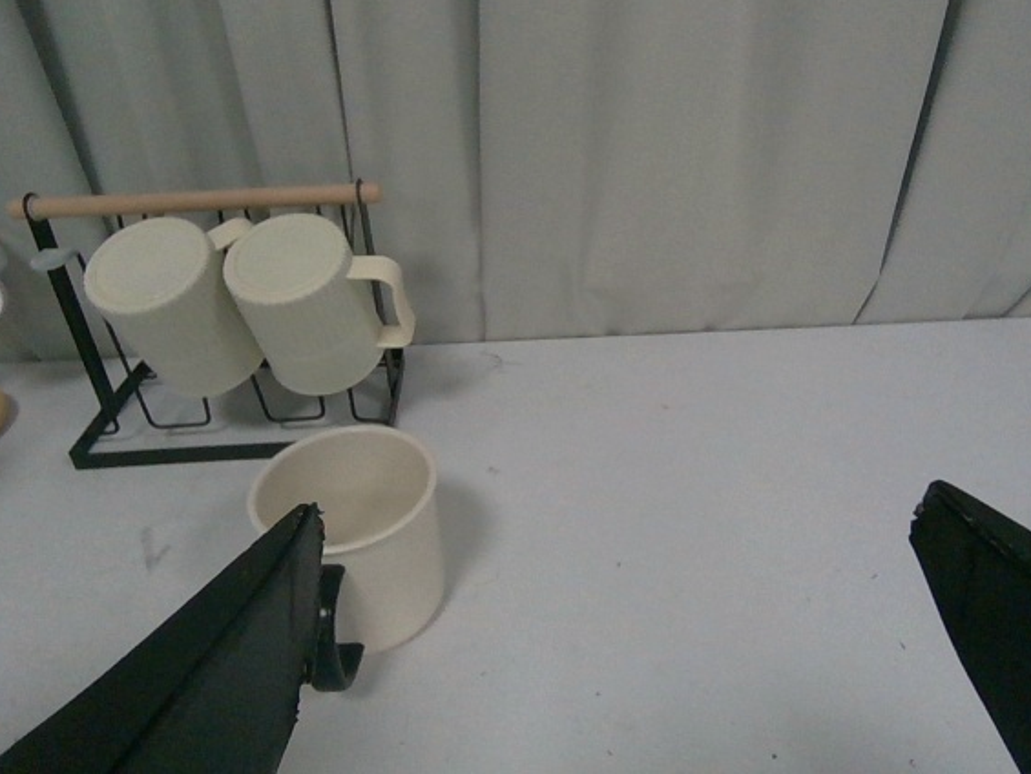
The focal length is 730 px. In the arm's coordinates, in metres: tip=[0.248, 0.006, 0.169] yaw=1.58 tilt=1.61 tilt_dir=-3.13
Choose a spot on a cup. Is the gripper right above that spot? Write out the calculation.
Cup: at (369, 473)
Going straight down, the gripper lands: below the picture
Offset right in the picture ≈ -0.108 m
Offset up in the picture ≈ 0.260 m
Picture right, in the arm's axes = (cos(yaw), sin(yaw)) = (cos(1.58), sin(1.58)) = (-0.009, 1.000)
Picture up, in the arm's axes = (-sin(yaw), cos(yaw)) = (-1.000, -0.009)
Move = offset right × picture right + offset up × picture up = -0.108 × (-0.009, 1.000) + 0.260 × (-1.000, -0.009) = (-0.259, -0.110) m
Goal = tip + move = (0.248, 0.006) + (-0.259, -0.110) = (-0.011, -0.104) m
Distance to move = √((-0.259)² + (-0.110)²) = 0.281 m
Lined up (within 0.02 m)? 0.281 ≥ 0.02, so no
